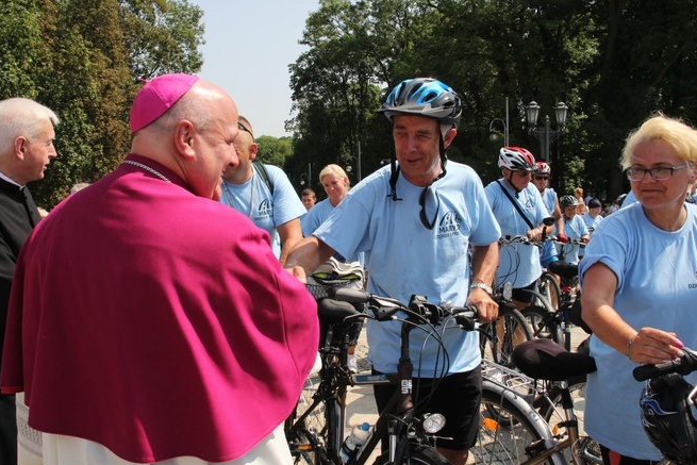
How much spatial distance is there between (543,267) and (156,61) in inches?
1507

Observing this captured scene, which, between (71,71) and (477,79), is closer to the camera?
(71,71)

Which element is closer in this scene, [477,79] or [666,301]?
[666,301]

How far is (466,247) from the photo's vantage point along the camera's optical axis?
140 inches

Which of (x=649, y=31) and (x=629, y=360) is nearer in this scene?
(x=629, y=360)

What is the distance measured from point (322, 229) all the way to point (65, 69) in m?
30.2

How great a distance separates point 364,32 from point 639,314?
152 feet

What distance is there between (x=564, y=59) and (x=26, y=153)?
35.2 meters

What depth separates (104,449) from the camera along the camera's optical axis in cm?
183

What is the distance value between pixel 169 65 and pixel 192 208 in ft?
145

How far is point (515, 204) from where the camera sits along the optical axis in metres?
7.06

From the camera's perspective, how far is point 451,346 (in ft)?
10.9

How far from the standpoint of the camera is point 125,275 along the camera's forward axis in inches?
69.4

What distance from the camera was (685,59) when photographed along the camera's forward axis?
3357 cm

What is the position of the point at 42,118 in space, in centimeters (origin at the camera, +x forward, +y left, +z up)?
(362, 147, 54)

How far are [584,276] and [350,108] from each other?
2191 inches

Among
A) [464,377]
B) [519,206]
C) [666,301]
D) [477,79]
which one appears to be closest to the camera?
[666,301]

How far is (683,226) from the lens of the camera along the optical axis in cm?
288

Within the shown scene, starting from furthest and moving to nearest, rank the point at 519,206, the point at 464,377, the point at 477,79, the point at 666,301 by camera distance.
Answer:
the point at 477,79
the point at 519,206
the point at 464,377
the point at 666,301

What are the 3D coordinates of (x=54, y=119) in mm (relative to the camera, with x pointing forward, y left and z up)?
(3992, 1550, 595)

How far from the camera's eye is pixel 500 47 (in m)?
35.3

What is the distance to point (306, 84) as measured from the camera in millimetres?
59133

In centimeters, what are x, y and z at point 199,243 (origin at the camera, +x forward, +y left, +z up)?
(179, 35, -3)
